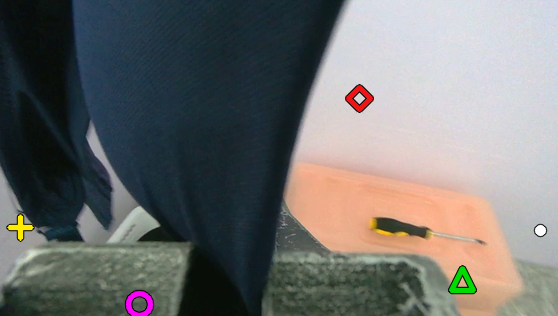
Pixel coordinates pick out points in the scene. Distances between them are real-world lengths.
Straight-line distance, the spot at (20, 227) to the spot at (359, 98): 53.9 cm.
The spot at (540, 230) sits 66.8 cm from the camera.
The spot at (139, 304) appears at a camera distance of 3.0 cm.
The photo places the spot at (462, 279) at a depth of 47.5 cm.
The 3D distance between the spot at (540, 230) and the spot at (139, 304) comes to 89.7 cm.
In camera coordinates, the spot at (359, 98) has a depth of 49.6 cm.
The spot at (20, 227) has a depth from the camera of 40.9 cm.
